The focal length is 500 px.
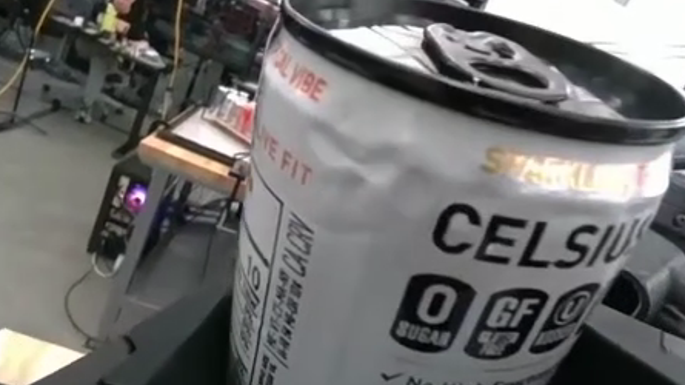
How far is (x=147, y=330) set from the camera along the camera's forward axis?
0.244ft

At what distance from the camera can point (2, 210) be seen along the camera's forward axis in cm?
226.4

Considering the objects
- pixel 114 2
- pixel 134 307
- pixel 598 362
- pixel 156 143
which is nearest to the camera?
pixel 598 362

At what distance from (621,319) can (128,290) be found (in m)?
1.947

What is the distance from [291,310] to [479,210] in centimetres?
2.8

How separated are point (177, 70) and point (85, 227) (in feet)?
4.967

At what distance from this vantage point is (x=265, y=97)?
0.207 feet

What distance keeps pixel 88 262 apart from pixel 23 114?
6.004ft

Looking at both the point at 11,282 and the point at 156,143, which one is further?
the point at 11,282

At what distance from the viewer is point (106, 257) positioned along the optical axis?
89.55 inches

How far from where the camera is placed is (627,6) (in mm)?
3344

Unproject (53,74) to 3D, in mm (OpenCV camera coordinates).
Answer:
(-2219, -902, 3763)

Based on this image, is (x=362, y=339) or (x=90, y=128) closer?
(x=362, y=339)

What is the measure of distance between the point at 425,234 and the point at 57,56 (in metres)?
4.332

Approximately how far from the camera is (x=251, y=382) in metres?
0.074

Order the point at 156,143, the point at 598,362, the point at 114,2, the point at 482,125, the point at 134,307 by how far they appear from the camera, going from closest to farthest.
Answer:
1. the point at 482,125
2. the point at 598,362
3. the point at 156,143
4. the point at 134,307
5. the point at 114,2

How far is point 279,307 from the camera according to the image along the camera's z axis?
0.219 feet

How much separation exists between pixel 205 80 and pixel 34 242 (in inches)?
72.47

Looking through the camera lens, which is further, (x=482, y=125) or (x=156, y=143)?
(x=156, y=143)

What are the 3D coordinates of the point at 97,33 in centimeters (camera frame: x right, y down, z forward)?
(-165.0, -107.3, 332.8)

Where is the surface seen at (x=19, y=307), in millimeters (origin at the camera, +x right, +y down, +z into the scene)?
(-1178, 418, 1759)

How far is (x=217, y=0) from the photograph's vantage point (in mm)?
3502

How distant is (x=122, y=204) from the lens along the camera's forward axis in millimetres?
2202
